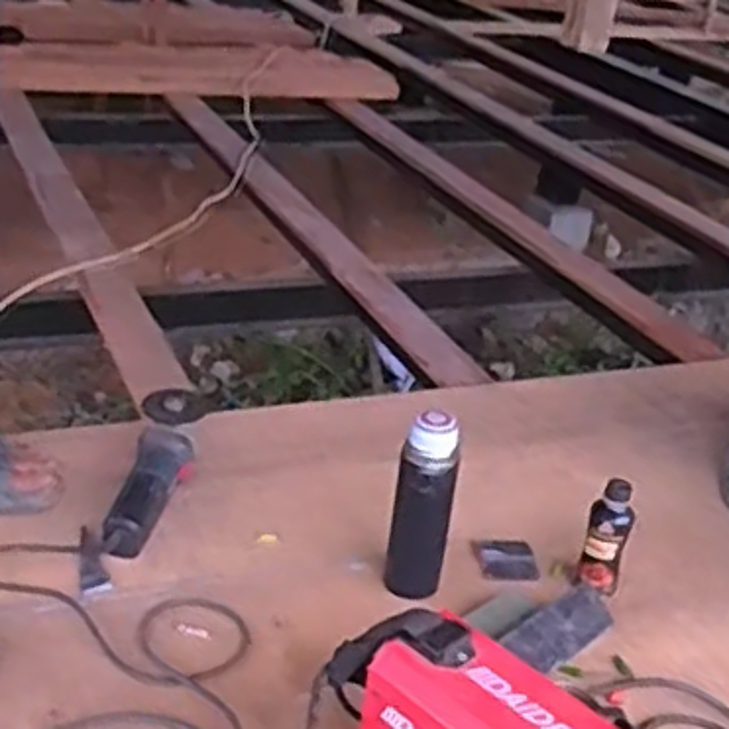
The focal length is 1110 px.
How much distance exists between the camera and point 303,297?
7.602 ft

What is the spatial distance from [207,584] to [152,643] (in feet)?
0.32

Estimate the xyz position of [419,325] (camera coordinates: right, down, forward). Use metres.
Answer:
(0.104, -0.074, 2.124)

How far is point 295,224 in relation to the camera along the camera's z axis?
2.33 meters

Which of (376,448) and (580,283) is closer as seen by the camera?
(376,448)

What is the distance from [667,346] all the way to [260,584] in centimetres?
124.9

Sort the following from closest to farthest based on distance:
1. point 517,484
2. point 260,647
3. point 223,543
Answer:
point 260,647 → point 223,543 → point 517,484

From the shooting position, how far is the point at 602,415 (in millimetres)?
1713

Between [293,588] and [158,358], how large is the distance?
2.785 feet

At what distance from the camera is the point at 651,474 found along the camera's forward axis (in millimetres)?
1589

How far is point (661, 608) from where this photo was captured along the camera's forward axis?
131.1 cm

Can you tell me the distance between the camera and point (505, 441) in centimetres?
156.9

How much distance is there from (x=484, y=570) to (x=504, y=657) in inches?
15.78

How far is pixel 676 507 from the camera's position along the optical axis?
1.52 meters

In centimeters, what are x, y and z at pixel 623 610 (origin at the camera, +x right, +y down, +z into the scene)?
(30.3, 28.7, 129.1)

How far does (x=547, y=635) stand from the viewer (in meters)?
1.18

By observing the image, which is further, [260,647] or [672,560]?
[672,560]

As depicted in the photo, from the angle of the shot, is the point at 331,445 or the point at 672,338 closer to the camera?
the point at 331,445

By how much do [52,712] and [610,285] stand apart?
1.56 m

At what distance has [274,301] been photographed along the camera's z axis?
7.600ft

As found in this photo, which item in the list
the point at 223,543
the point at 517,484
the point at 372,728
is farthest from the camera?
the point at 517,484

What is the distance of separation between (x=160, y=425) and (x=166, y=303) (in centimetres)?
80.6

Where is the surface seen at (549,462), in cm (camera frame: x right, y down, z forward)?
(25.8, 13.7, 155.2)
